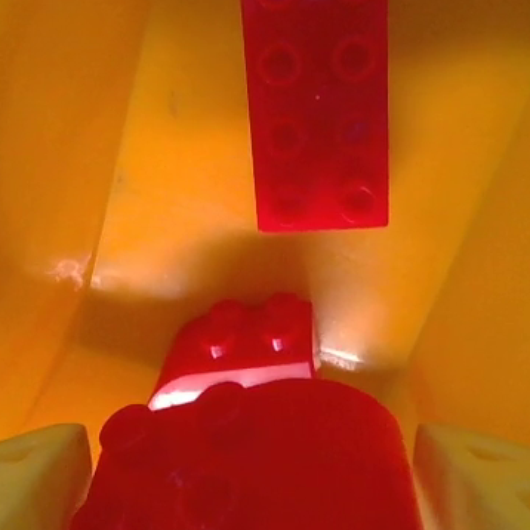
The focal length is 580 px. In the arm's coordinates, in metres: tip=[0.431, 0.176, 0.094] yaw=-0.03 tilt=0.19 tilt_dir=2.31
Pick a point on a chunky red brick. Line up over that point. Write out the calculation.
Chunky red brick: pixel (247, 495)
Going straight down, the gripper lands at: (251, 452)
Offset right in the image ~ 0.002 m
Offset up in the image ~ 0.006 m, after correcting for the viewing angle (in raw pixels, the point is below the landing spot)
Image right, in the arm's axes = (cos(yaw), sin(yaw)) = (cos(-0.03), sin(-0.03)) = (1.000, -0.030)
Image up, in the arm's axes = (-sin(yaw), cos(yaw)) = (0.030, 1.000)
Move = offset right * image right + offset up * image up = 0.002 * (1.000, -0.030) + 0.006 * (0.030, 1.000) = (0.002, 0.006) m
Goal = tip + move = (0.431, 0.176) + (0.002, 0.006) = (0.433, 0.182) m
Distance to move = sqrt(0.002**2 + 0.006**2) = 0.006 m
Already lined up (within 0.02 m)? 0.006 < 0.02, so yes
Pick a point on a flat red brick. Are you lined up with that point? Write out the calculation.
Flat red brick: pixel (314, 86)
Going straight down, the gripper lands at: (251, 452)
Offset right in the image ~ 0.007 m
Offset up in the image ~ 0.053 m
Image right, in the arm's axes = (cos(yaw), sin(yaw)) = (cos(-0.03), sin(-0.03)) = (1.000, -0.030)
Image up, in the arm's axes = (-sin(yaw), cos(yaw)) = (0.030, 1.000)
Move = offset right * image right + offset up * image up = 0.007 * (1.000, -0.030) + 0.053 * (0.030, 1.000) = (0.009, 0.053) m
Goal = tip + move = (0.431, 0.176) + (0.009, 0.053) = (0.440, 0.229) m
Distance to move = sqrt(0.009**2 + 0.053**2) = 0.054 m
Lined up (within 0.02 m)? 0.054 >= 0.02, so no
